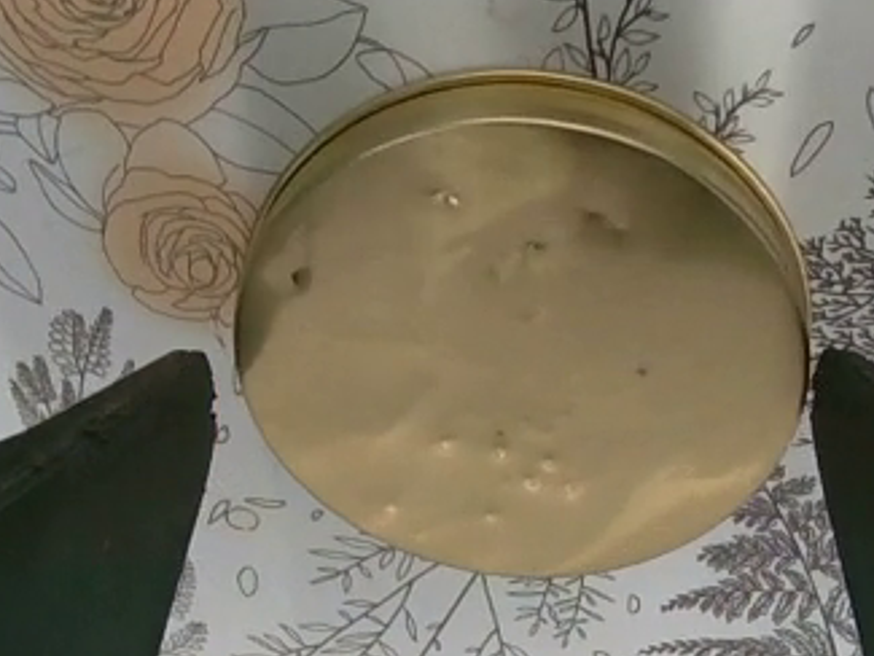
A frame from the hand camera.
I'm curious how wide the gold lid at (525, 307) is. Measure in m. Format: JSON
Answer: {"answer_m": 0.079}
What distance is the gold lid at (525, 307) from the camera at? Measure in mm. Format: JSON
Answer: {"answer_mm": 144}
